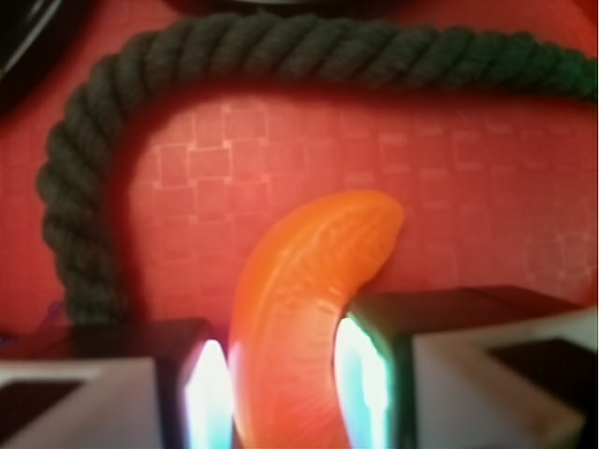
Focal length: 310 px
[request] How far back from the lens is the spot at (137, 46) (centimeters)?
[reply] Roughly 6.0 cm.
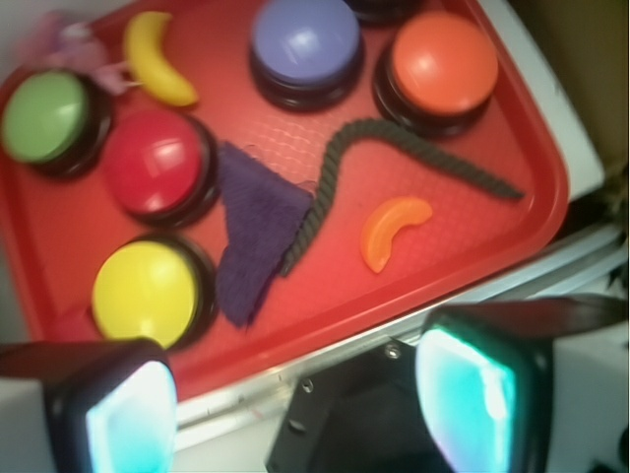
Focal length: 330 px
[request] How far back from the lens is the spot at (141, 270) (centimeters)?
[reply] Roughly 20.9 cm.
